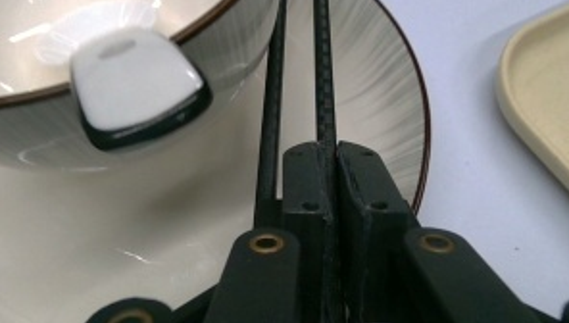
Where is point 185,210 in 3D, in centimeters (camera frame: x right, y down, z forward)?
(-3.3, 1.6, 13.8)

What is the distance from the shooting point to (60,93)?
79 mm

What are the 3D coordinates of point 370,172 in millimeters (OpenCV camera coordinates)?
(18, 2, 86)

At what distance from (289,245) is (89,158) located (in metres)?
0.061

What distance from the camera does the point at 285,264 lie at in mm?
64

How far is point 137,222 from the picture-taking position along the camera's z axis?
137mm

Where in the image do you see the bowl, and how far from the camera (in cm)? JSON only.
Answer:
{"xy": [22, 10], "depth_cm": 13.8}

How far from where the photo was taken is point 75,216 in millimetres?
139

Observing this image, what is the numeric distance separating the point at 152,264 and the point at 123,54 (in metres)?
0.084

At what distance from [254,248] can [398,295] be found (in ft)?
0.087

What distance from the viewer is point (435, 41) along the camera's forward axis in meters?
0.173

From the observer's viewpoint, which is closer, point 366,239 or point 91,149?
point 366,239

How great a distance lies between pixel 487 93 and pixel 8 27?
0.172 m

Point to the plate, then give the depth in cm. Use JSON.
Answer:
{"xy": [377, 97], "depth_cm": 13.9}

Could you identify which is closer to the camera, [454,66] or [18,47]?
[18,47]

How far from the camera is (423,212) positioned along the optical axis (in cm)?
13.9

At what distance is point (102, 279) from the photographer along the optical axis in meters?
0.129

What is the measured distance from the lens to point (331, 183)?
9.4 cm

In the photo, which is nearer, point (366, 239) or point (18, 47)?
point (366, 239)
